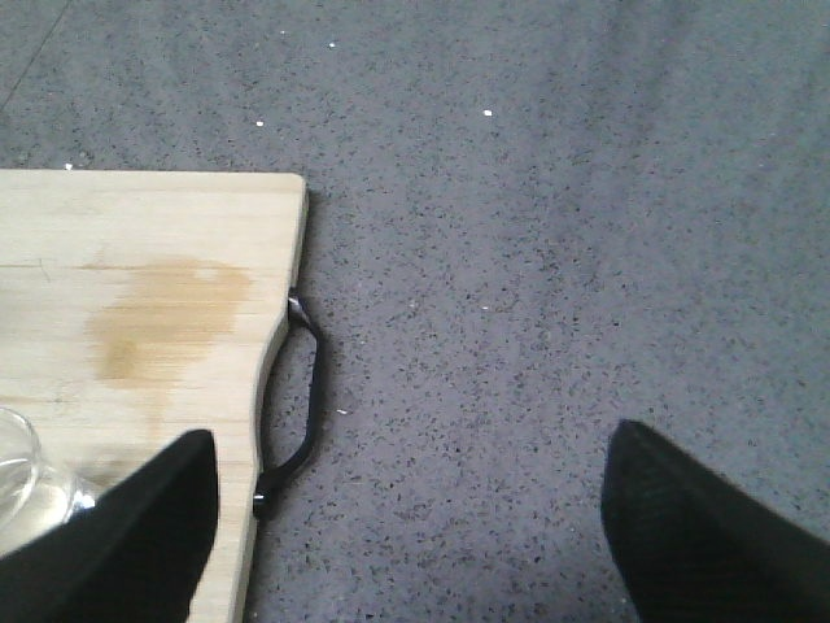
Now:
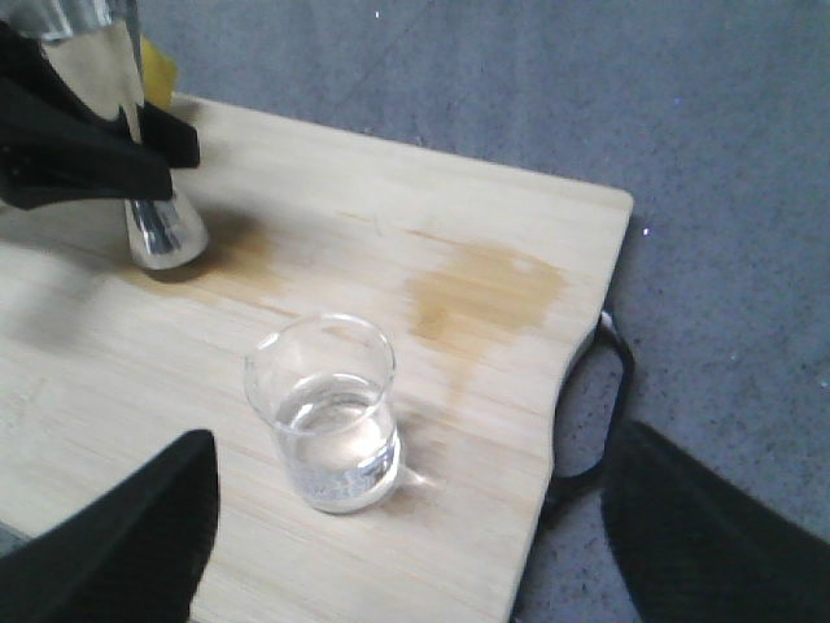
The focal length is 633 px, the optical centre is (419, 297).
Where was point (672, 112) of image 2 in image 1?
[336, 77]
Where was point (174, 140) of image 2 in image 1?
out of view
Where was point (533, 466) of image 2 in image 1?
[239, 473]
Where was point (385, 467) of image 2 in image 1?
hidden
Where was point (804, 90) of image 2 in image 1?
[448, 33]
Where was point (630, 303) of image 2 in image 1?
[321, 279]
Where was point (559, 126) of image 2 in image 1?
[231, 112]
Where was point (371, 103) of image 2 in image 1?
[22, 125]
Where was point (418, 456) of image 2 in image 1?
hidden
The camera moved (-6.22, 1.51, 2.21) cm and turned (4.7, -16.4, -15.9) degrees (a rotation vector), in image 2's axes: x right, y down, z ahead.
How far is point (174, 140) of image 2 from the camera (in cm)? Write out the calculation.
In image 1: out of view, so can't triangulate
Depth by eye: about 29.2 cm
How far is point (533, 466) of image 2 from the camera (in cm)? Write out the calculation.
In image 1: (239, 473)
Lens distortion: small
Corrected for the turn = (239, 473) rotated by (-4.7, 16.4, 15.9) degrees = (374, 489)
Shift in x = 374 - 533 = -159 px
Pixels from centre = 374 - 419 = -45 px
Depth = (focal length * move right - pixels from centre * move ahead) / shift = (633 * (-6.22) - (-45) * 2.21) / (-159) = (-3937.26 - (-99.45)) / (-159) = -3837.81 / (-159) = 24.1 cm
